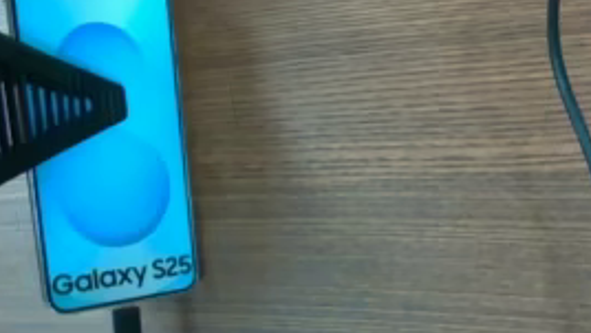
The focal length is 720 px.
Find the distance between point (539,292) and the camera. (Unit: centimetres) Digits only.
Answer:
28
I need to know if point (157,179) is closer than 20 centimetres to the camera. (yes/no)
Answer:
No.
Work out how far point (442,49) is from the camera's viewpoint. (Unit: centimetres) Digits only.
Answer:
30
